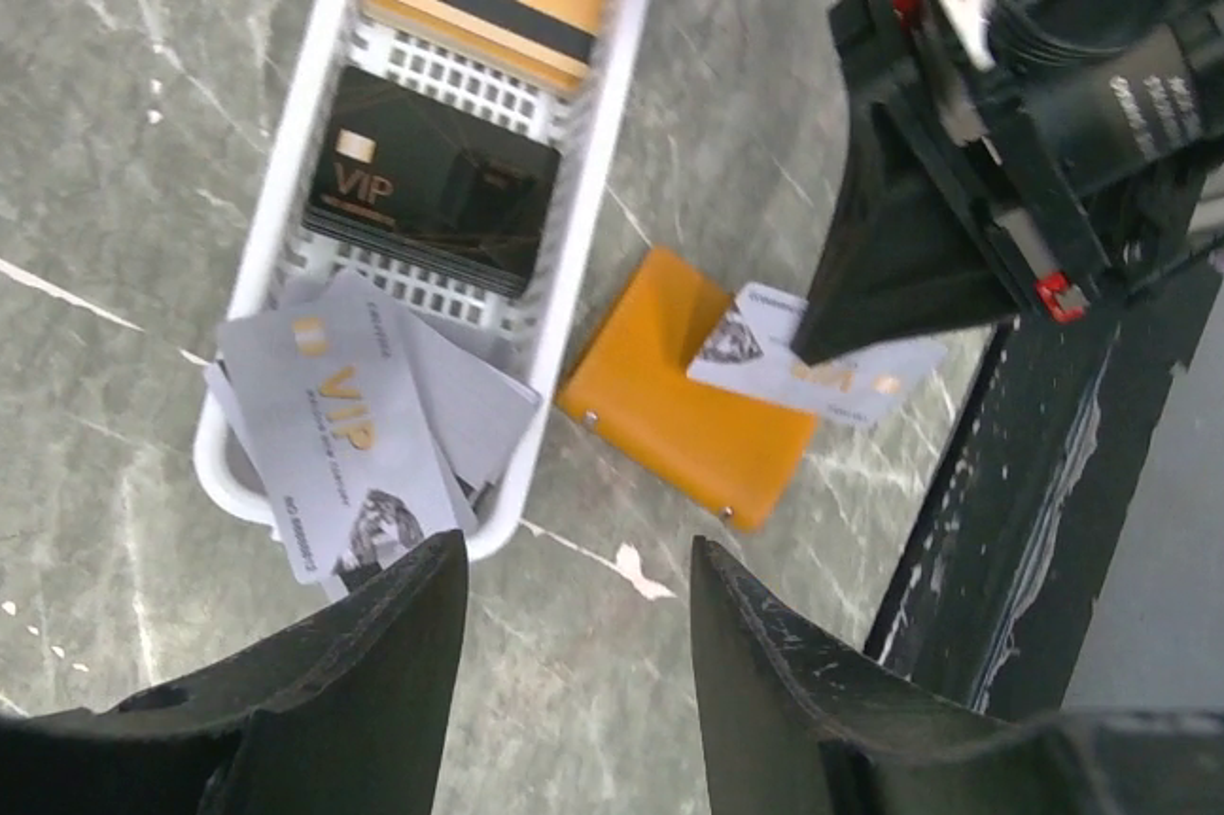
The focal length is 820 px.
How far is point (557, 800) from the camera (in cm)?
33.4
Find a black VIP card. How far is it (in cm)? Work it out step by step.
Pixel: (432, 180)
Edge pixels: (408, 260), (458, 109)
Size in pixels = √((458 − 408)² + (260 − 109)²) = 159 px
Physical size ≈ 6.0 cm
Distance = focal length × physical size ÷ size in pixels = 820 × 6.0 ÷ 159 = 30.9 cm
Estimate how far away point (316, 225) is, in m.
0.287
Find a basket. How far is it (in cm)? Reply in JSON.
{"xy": [570, 123], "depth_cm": 32.2}
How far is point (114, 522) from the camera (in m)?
0.278
